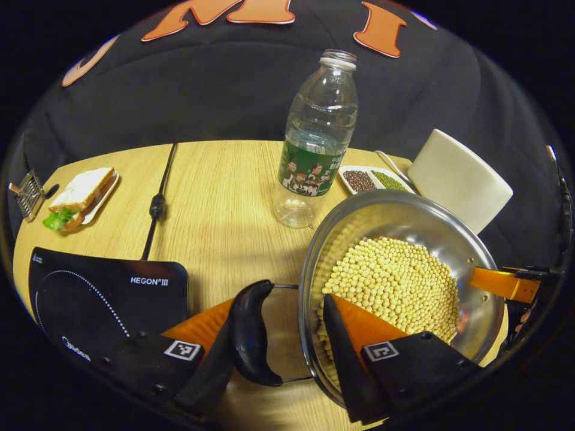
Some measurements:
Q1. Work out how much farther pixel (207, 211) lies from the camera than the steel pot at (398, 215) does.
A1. Approx. 0.037 m

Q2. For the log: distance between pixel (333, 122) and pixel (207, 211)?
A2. Approx. 0.193 m

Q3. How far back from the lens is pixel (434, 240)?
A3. Approx. 0.197 m

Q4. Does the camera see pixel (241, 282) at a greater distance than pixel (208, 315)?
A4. Yes

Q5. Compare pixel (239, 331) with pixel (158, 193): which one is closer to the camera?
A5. Pixel (239, 331)

